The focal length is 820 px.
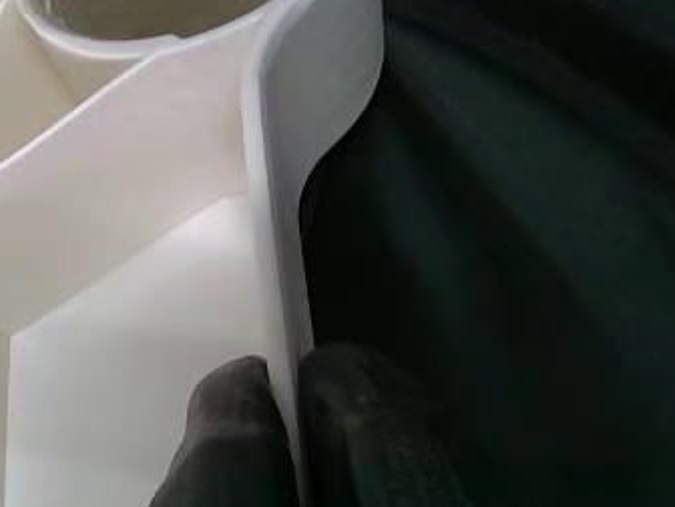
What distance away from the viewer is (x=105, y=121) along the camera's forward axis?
0.378 feet

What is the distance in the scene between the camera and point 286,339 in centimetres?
9.1

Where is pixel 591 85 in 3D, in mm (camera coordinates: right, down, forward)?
(36, -24, 126)

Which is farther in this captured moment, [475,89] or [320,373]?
[475,89]

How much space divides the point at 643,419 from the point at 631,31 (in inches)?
2.30

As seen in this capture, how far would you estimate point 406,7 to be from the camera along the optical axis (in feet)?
0.438

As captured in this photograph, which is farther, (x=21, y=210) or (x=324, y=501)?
(x=21, y=210)

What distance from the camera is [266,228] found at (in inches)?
3.94

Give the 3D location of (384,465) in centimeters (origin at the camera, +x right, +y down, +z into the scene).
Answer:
(0.4, 1.7, 6.5)

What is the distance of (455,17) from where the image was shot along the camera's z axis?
0.132 m

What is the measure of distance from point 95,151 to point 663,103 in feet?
0.268

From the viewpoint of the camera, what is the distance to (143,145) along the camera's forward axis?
12.0 cm

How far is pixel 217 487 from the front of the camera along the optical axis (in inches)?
2.45

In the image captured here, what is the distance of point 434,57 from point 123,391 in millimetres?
70

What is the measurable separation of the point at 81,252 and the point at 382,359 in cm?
6.2

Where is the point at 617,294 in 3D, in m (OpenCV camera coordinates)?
(0.035, 0.006, 0.110)

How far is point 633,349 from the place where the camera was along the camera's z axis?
0.349 feet

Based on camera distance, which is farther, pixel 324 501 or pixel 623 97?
pixel 623 97

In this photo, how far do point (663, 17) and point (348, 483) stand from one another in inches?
3.73

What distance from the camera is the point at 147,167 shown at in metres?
0.124

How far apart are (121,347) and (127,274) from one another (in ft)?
0.043
